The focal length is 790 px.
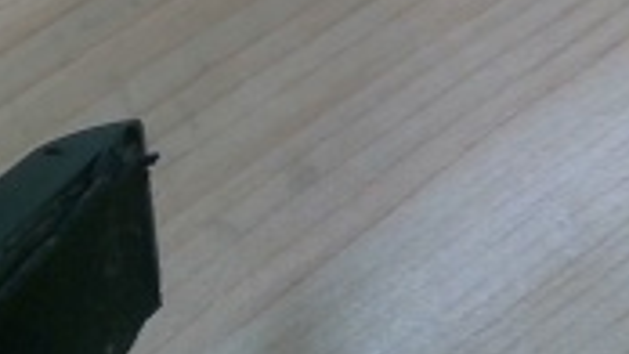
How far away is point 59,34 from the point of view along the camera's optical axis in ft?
0.537

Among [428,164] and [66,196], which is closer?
[66,196]

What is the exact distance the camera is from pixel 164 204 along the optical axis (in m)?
0.145

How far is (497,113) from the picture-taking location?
0.137m

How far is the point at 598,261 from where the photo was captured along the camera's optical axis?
0.124 meters

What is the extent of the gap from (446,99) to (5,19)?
9.3 centimetres

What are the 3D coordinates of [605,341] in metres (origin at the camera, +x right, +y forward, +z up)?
(0.045, 0.120, -0.026)

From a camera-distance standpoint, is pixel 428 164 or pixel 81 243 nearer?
pixel 81 243

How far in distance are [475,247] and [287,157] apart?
3.7cm

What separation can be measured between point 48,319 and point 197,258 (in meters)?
0.064

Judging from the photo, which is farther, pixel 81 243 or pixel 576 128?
pixel 576 128

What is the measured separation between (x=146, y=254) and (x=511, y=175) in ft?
0.215

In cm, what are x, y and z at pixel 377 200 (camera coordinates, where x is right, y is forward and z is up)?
(1.1, 13.6, -0.4)

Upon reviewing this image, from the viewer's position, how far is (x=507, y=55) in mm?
141

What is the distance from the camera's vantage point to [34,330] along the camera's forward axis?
0.074m

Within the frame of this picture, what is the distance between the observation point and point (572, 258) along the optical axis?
125 millimetres

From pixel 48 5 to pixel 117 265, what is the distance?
96mm

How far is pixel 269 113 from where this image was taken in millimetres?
147

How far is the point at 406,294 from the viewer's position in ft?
0.425

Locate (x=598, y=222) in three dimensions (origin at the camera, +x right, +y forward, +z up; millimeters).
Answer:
(47, 126, -8)
